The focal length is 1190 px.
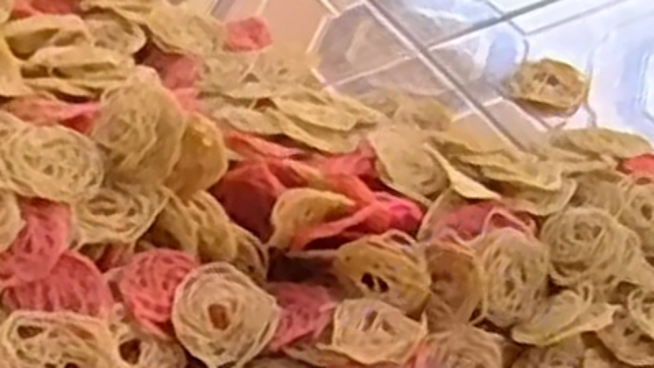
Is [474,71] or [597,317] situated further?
[474,71]

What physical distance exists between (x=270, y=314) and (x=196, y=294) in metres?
0.045

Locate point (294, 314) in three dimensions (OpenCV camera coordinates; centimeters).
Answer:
(-1.9, 7.8, 71.6)

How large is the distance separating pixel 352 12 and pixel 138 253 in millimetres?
424

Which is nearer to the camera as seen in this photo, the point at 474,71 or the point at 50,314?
the point at 50,314

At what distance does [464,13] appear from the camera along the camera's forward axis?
105.7cm

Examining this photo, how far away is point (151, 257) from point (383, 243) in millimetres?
137

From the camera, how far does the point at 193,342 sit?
69.1 centimetres

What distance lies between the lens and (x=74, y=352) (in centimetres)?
65.2

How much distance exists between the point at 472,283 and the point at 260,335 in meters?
0.138

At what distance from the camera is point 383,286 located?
28.93 inches

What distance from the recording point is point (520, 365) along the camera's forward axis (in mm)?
731

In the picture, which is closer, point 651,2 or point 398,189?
point 398,189

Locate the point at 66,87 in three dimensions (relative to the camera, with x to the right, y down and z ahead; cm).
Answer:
(-17.7, -6.6, 85.0)

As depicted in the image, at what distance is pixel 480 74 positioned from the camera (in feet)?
3.224

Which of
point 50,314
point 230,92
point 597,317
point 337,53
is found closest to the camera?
point 50,314

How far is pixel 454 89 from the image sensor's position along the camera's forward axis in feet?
3.183

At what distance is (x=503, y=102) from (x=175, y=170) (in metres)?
0.318

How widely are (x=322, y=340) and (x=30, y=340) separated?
6.28 inches

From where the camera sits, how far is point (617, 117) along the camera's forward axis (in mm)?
933

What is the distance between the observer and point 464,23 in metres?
1.045

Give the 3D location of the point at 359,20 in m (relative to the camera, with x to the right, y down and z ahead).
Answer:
(0.029, -0.144, 1.054)

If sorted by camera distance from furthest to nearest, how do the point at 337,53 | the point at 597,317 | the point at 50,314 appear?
the point at 337,53
the point at 597,317
the point at 50,314
